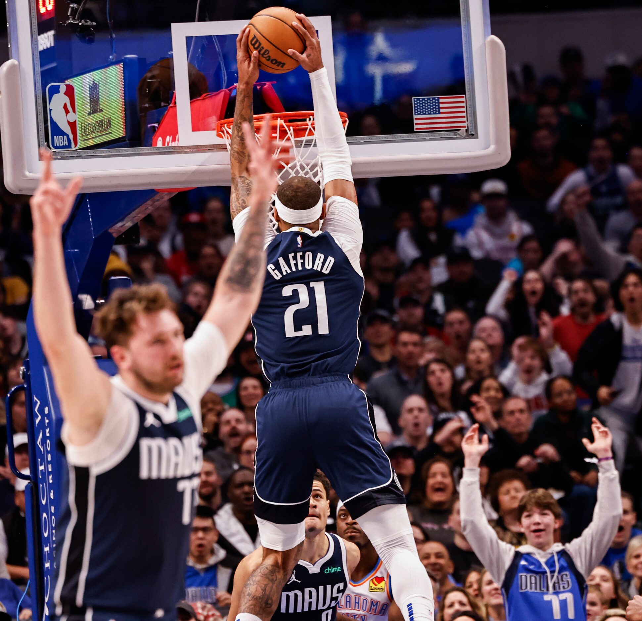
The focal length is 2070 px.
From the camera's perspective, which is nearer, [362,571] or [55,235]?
[55,235]

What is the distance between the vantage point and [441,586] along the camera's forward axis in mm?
15602

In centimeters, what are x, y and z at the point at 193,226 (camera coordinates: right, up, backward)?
(-149, 98, -2416)

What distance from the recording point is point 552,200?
26.0 meters

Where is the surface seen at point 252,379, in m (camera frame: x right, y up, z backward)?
(-0.65, -0.65, -19.42)

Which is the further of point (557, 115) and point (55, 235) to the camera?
point (557, 115)

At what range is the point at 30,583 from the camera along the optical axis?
40.8 feet

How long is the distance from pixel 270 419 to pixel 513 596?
3.92m

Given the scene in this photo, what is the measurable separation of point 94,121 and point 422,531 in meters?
5.10

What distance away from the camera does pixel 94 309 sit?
12.8 meters

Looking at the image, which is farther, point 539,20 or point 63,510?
point 539,20

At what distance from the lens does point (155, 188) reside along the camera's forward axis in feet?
39.2

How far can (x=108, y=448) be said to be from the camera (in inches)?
292

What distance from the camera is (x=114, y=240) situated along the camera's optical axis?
13.0m

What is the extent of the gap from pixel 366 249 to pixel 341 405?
45.3ft

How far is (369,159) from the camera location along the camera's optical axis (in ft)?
39.8

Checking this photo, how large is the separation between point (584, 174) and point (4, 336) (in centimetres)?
839

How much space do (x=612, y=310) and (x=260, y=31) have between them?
10876 mm

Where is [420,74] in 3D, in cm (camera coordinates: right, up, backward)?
(61, 145, -1272)

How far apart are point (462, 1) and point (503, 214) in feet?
40.4

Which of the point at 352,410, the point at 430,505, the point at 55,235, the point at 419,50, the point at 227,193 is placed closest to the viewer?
the point at 55,235

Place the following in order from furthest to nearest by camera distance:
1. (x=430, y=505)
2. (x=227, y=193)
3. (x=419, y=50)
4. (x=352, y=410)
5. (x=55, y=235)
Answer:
(x=227, y=193) > (x=430, y=505) > (x=419, y=50) > (x=352, y=410) > (x=55, y=235)

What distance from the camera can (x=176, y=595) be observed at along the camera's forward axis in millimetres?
8039
